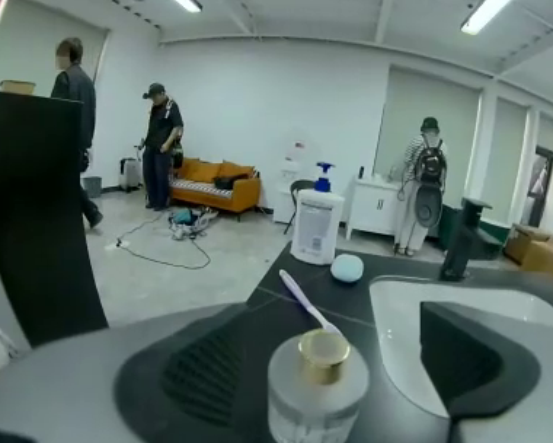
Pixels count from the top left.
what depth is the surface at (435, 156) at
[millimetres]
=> It's roughly 1799 millimetres from the lens.
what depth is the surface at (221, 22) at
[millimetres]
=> It's roughly 2706 millimetres from the lens.
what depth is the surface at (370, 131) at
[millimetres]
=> It's roughly 2661 millimetres from the lens.
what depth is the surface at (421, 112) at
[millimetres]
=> It's roughly 2450 millimetres from the lens.
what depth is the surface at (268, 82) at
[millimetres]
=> It's roughly 2893 millimetres from the lens.
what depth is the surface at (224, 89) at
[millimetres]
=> It's roughly 3111 millimetres from the lens.
